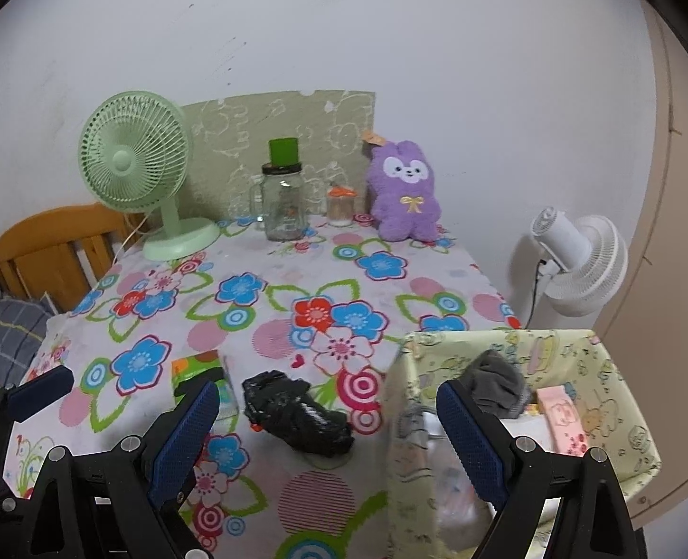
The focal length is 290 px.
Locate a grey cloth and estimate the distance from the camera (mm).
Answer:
[494, 386], 174 mm

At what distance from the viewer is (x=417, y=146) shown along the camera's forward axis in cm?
56.9

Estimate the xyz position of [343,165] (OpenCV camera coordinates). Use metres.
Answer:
(0.000, -0.250, 0.606)

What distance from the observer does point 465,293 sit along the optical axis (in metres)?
0.41

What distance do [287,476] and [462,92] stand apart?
2.410 feet

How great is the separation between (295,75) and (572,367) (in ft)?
2.13

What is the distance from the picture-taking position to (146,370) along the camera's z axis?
26.4 cm

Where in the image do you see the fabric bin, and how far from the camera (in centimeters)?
(515, 348), 19.6 centimeters

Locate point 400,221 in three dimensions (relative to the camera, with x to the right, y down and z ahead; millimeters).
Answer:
(104, -106, 523)

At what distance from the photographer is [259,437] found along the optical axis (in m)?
0.22

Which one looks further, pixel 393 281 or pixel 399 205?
pixel 399 205

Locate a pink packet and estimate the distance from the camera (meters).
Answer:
(560, 421), 0.178 meters

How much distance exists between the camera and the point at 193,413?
0.08 metres

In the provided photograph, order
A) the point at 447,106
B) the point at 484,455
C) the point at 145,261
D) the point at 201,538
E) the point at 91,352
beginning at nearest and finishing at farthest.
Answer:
the point at 484,455, the point at 201,538, the point at 91,352, the point at 145,261, the point at 447,106

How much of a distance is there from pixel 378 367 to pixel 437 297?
15.8cm

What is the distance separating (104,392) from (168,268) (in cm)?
27.1

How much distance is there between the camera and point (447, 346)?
0.19 metres

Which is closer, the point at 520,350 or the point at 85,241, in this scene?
the point at 520,350

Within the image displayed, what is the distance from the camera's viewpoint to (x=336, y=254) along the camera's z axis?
1.622 ft

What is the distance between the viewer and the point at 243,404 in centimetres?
24.6
